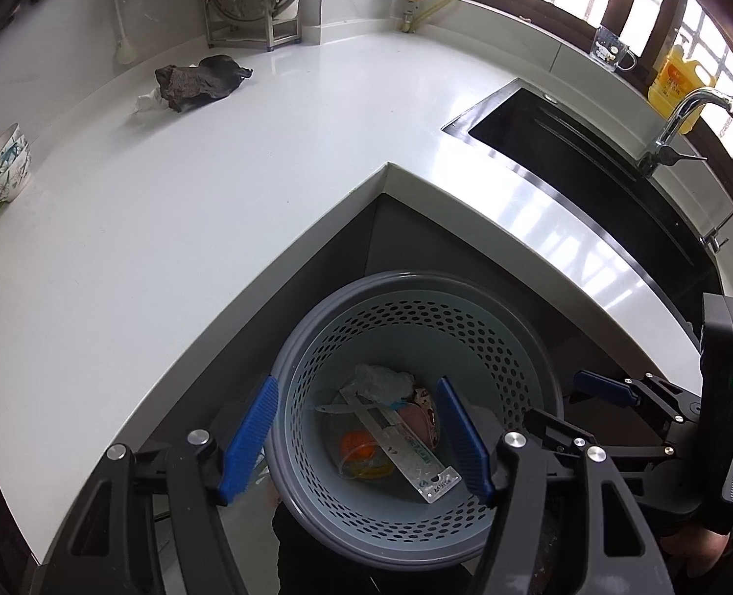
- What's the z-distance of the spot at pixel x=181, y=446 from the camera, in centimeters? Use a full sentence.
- Measured from the camera, the spot at pixel x=181, y=446 is 6.5 centimeters away.
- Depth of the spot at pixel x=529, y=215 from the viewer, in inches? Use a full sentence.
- The spot at pixel x=529, y=215 sits 9.2 inches from the camera.
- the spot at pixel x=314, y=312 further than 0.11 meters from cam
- yes
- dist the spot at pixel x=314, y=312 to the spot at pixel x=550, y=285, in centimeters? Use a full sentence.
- In the real scene, the spot at pixel x=314, y=312 and the spot at pixel x=550, y=285 are separated by 20.3 centimeters, point to point.
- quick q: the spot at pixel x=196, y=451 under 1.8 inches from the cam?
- no
